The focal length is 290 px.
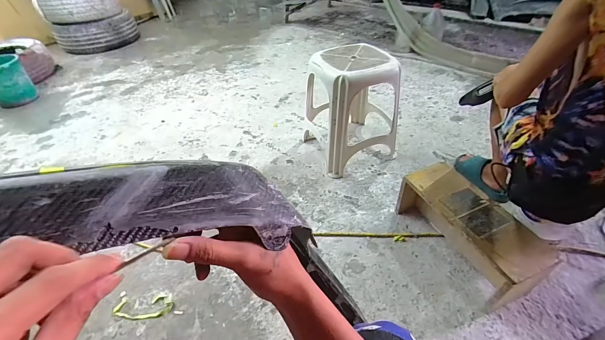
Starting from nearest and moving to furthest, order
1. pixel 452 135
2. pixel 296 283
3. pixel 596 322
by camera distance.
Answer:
pixel 296 283 → pixel 596 322 → pixel 452 135

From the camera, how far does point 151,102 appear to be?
75.52 inches

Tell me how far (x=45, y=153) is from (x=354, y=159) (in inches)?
64.02

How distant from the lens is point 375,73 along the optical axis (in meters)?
1.08

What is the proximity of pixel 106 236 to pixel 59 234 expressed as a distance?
0.093ft

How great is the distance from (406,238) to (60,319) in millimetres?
1023

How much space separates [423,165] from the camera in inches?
52.04

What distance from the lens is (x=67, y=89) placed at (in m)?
2.13

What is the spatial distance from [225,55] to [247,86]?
0.67 meters

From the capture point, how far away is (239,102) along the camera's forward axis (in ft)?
6.18

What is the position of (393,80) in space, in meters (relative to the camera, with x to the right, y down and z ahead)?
(0.357, -0.352, 1.135)

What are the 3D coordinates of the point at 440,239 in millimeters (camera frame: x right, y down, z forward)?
(491, 246, 1030)

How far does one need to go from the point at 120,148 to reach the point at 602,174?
6.290ft

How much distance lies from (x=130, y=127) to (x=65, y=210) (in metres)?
1.73

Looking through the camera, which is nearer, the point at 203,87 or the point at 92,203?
the point at 92,203

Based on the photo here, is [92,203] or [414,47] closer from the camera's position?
[92,203]

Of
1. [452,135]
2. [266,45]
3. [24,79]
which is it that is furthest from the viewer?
[266,45]

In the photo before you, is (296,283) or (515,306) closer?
(296,283)

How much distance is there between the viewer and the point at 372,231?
1.07 m

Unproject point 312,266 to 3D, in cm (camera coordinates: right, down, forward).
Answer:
(2.0, 19.3, 58.3)

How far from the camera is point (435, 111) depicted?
5.632 feet

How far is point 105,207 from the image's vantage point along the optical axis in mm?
220

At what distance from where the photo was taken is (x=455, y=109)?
1716 mm
